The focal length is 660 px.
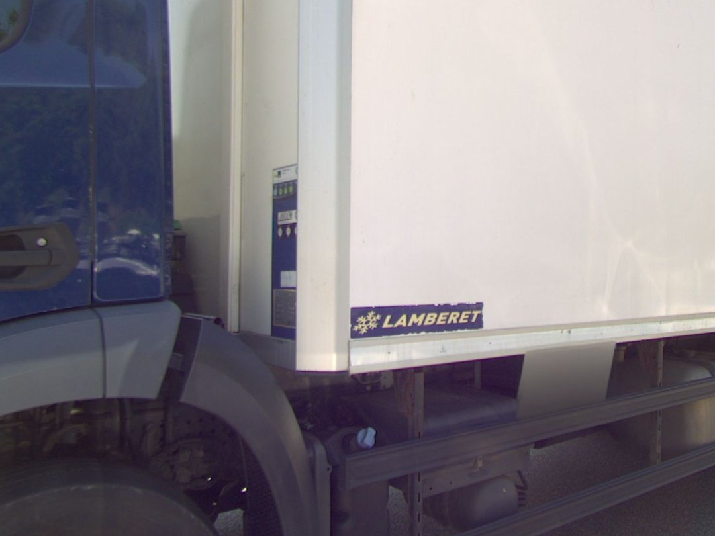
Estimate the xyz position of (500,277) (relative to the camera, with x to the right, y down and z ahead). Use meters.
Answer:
(0.55, 0.03, 2.45)

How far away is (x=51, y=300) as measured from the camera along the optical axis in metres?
1.71

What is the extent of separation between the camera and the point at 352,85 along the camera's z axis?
6.62 feet

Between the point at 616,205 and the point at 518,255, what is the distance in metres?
0.70

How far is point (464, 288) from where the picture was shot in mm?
2339

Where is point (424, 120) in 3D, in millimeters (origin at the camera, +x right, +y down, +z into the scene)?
(223, -468, 2150)

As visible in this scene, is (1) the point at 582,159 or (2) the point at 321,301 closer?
(2) the point at 321,301

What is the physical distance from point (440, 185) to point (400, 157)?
0.77 feet

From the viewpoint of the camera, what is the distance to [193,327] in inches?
101

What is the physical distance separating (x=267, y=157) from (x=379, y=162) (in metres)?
0.58

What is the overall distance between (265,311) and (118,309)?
0.73 meters

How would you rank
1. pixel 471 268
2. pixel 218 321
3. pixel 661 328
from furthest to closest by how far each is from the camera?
1. pixel 661 328
2. pixel 218 321
3. pixel 471 268

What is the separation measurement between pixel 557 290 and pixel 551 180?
0.43m

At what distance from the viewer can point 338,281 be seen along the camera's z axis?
2.08 meters

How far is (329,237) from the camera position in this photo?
239 cm

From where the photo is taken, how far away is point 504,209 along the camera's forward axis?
8.16ft

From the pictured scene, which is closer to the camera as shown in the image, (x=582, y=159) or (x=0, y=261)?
(x=0, y=261)

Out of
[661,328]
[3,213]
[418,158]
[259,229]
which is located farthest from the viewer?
[661,328]

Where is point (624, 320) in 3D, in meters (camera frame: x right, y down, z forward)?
(1.19, 0.23, 2.82)

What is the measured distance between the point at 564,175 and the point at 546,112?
27 centimetres

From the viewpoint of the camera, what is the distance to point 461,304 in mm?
2308

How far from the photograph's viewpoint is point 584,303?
107 inches

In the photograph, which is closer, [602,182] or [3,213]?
[3,213]
